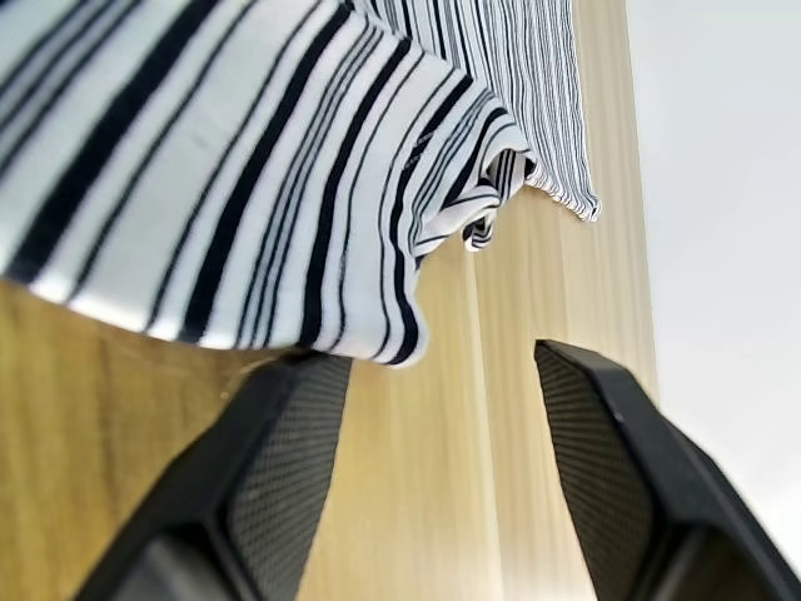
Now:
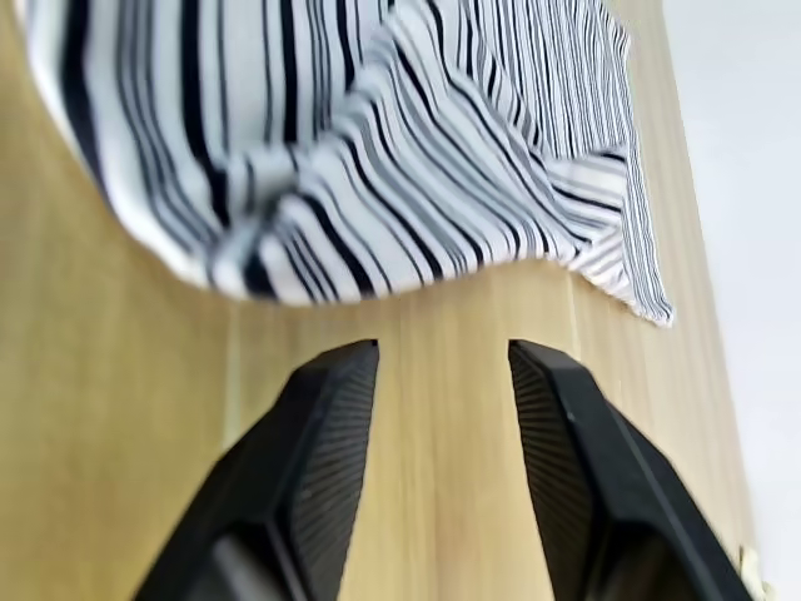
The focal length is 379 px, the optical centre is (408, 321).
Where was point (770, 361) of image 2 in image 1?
[697, 275]
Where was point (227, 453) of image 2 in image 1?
on the gripper
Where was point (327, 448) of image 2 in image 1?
on the gripper
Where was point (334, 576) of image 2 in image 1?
on the gripper
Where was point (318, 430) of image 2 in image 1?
on the gripper
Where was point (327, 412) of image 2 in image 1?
on the gripper
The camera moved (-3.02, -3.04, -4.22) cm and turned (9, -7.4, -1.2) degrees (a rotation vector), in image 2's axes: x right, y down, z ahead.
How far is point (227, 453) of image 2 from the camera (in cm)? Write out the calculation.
Same point in image 1: it moves with the camera, so can't triangulate
Estimated depth: about 6.1 cm
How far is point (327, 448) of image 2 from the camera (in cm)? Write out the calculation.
Same point in image 1: it moves with the camera, so can't triangulate
Estimated depth: about 6.6 cm
